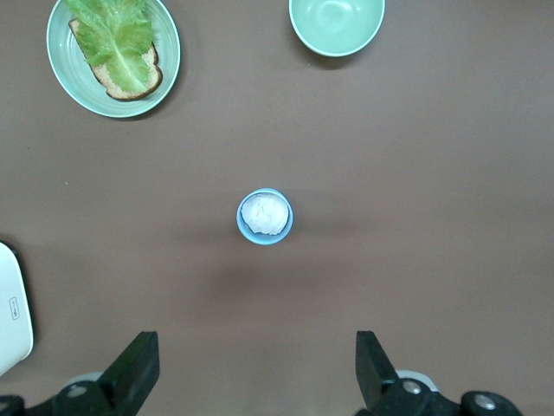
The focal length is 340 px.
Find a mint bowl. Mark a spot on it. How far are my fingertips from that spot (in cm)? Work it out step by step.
Where the fingertips would meet: at (258, 338), depth ≈ 16.4 cm
Mint bowl: at (337, 25), depth ≈ 51.0 cm
Ahead = object depth - fingertip depth = 51.0 - 16.4 = 34.6 cm
Right of the fingertips ≈ 9.8 cm
Down from the fingertips ≈ -34.7 cm
Total distance = √(ahead² + right² + down²) = √(34.6² + 9.8² + (-34.7)²) = 50.0 cm
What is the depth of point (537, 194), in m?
0.57
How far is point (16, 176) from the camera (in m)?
0.56
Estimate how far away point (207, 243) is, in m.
0.59
